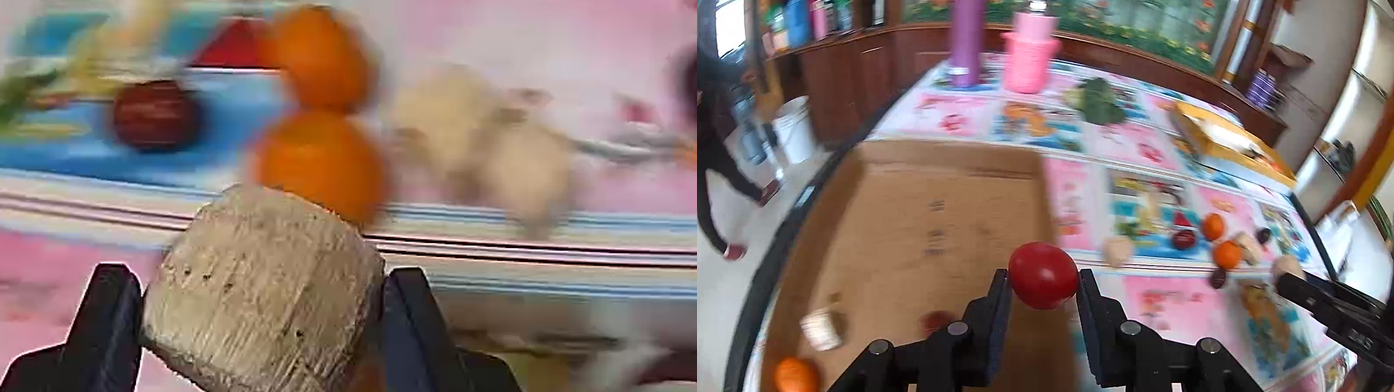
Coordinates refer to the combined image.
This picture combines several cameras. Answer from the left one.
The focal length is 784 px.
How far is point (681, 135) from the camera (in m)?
0.195
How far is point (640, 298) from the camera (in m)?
0.169
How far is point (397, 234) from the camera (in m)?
0.200
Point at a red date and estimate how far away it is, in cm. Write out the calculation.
Pixel: (155, 112)
Edges: (110, 117), (205, 117)
Size in pixels = 205 - 110 = 95 px
Actual size ~ 2.8 cm
Depth = focal length * actual size / size in pixels = 784 * 2.8 / 95 = 23.1 cm
